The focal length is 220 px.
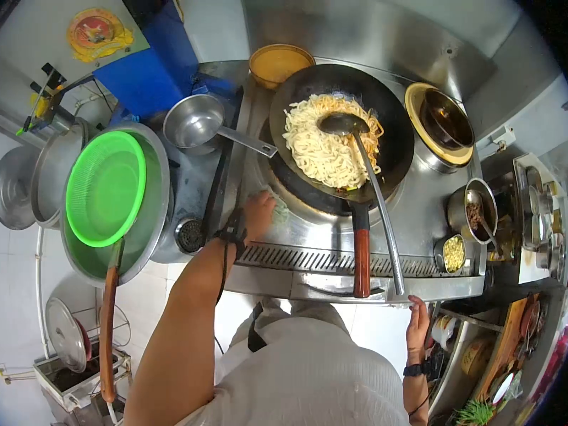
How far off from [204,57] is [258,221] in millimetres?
708

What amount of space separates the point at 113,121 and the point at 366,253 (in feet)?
2.916

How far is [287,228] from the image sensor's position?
0.544m

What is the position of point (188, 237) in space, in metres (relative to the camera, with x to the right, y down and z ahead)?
(-0.237, 0.060, 0.505)

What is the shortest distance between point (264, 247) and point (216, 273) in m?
0.237

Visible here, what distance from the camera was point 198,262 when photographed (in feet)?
1.025

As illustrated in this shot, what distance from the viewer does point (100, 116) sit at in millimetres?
990

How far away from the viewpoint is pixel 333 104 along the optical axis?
1.686 feet

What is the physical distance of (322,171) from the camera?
0.488 meters

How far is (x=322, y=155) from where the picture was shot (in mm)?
491

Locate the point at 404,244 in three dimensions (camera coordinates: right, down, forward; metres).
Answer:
(0.337, 0.084, 0.537)

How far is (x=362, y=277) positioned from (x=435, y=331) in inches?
50.30

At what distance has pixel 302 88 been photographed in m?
0.520

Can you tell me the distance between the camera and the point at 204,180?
1.786ft

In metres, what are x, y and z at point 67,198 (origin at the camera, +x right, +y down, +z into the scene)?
(-0.602, -0.048, 0.385)

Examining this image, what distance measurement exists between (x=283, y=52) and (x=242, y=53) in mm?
230

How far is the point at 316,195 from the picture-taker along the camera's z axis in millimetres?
494

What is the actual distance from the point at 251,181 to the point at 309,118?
0.226m
